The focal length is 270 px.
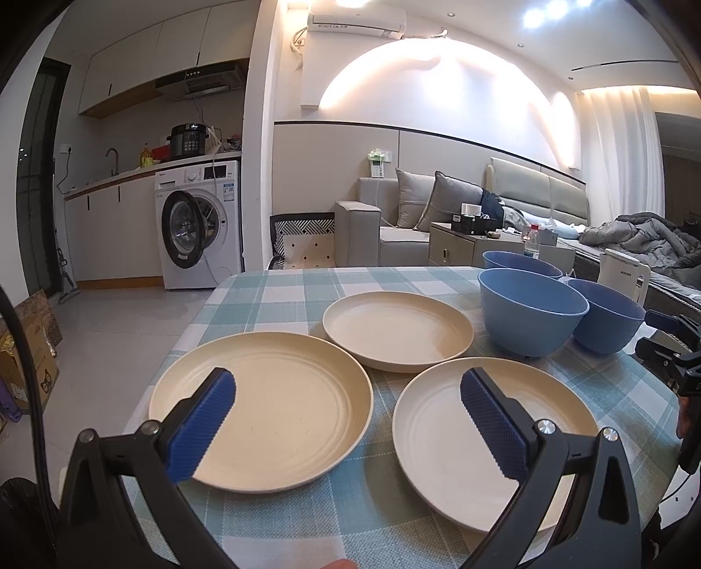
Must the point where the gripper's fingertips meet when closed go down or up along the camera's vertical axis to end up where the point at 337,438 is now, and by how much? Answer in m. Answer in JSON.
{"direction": "down", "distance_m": 0.083}

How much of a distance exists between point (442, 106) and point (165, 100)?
287.2cm

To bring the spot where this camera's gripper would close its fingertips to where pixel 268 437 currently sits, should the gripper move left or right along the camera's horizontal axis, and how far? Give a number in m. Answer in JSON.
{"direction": "left", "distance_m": 0.064}

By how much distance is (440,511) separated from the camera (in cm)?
11.5

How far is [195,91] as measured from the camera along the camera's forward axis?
1.748 metres

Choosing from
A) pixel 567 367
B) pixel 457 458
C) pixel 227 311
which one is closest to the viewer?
pixel 457 458

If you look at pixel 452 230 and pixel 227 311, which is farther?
pixel 452 230

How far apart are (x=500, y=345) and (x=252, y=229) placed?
178.9 centimetres

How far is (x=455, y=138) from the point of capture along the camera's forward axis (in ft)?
7.515

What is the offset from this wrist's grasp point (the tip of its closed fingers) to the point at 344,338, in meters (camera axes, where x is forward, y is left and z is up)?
(0.215, 0.004, -0.027)

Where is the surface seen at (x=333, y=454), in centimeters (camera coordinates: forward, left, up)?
(17.4, 1.0, -12.2)

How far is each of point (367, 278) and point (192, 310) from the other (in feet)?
4.583

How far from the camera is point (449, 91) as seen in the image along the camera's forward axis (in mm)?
2109

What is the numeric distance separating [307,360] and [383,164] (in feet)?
8.043

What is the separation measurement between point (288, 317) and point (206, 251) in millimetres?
1664

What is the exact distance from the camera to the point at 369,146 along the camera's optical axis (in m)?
2.285

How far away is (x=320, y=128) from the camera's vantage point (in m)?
2.188

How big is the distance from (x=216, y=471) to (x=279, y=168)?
2.548 m

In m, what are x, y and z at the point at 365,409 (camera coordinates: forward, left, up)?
(0.205, -0.014, -0.097)

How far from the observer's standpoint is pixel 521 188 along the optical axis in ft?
7.662

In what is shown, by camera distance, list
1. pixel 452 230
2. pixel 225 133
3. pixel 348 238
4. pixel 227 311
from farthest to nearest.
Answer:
pixel 225 133 → pixel 348 238 → pixel 452 230 → pixel 227 311

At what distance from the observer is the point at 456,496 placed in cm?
13.3

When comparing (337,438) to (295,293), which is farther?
(295,293)

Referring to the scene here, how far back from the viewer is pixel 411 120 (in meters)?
2.231

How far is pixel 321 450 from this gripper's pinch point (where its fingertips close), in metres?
0.104

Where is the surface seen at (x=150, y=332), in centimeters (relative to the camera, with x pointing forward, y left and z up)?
(123.2, 113.4, -24.3)

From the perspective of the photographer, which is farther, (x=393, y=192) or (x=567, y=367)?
(x=393, y=192)
